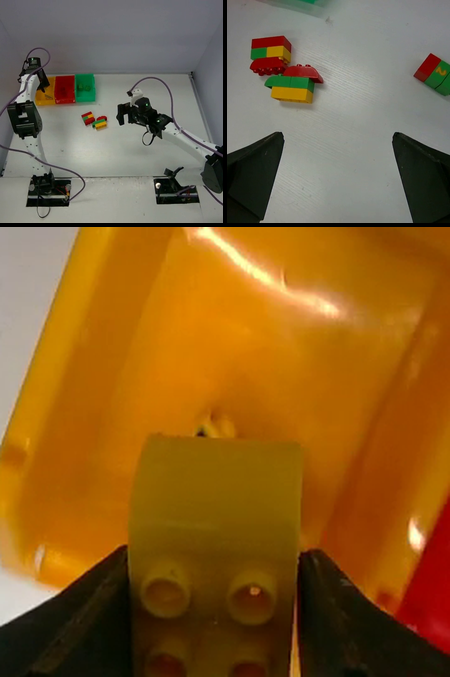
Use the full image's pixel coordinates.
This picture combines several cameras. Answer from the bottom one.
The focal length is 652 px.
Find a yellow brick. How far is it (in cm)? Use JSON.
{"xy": [215, 495], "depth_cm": 12.2}
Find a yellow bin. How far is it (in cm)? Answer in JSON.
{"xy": [98, 328], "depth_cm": 19.1}
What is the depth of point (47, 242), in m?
0.24
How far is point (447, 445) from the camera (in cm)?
18.2
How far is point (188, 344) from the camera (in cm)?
24.3
